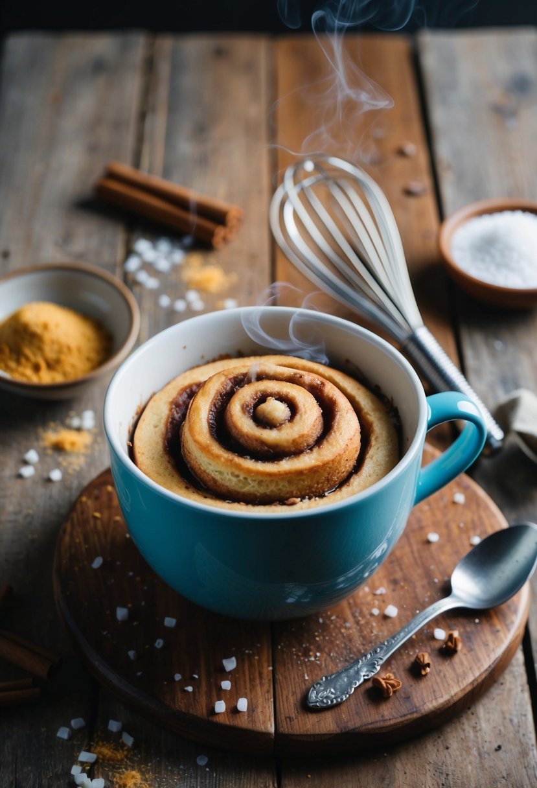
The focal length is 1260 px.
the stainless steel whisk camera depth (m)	0.691
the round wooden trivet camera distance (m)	0.485
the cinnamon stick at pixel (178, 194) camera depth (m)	0.714
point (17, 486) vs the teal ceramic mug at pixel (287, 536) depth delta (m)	0.133
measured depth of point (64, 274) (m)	0.657
